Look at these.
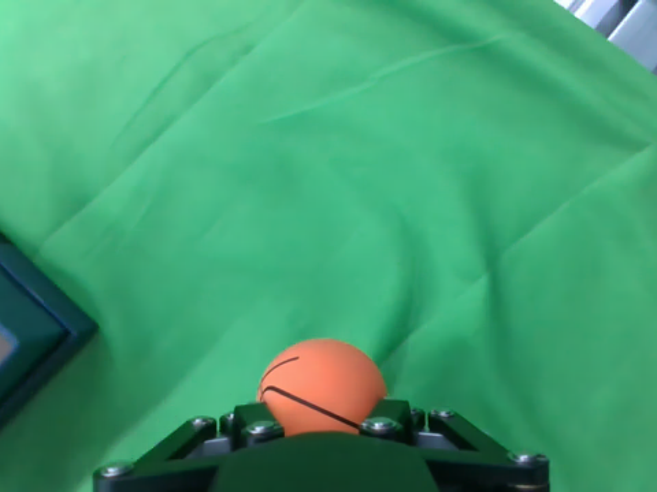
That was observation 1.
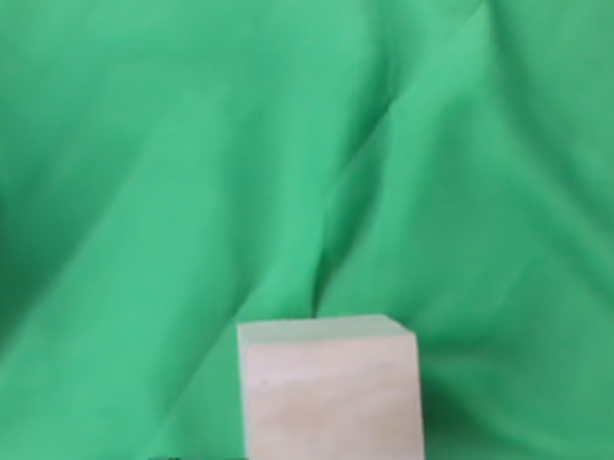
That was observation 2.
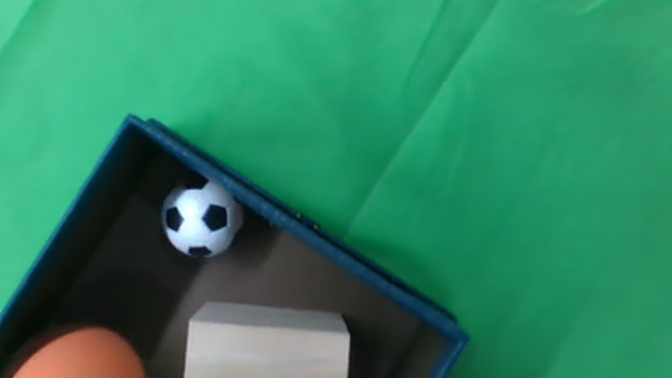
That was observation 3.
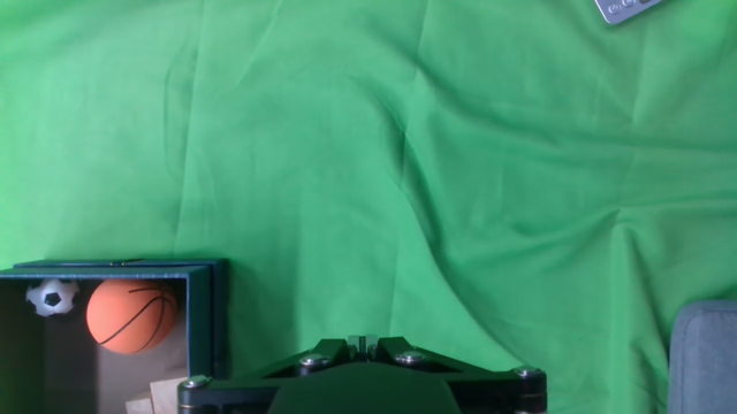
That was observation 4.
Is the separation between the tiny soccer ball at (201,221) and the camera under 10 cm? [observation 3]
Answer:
No.
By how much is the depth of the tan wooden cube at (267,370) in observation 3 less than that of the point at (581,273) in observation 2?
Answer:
13.4 cm.
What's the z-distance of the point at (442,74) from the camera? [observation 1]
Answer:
34.2 cm.
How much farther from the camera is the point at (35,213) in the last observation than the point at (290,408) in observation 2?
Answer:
9.2 cm.
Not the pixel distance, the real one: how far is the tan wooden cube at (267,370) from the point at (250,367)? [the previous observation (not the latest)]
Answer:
0.6 cm.
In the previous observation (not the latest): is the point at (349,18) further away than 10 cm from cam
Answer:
Yes.
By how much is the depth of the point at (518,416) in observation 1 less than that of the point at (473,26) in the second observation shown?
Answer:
5.5 cm.
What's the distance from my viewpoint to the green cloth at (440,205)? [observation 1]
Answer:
34.1 cm.
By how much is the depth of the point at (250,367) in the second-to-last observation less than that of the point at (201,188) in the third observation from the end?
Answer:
11.9 cm.
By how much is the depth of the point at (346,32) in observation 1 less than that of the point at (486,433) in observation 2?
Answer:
5.4 cm.
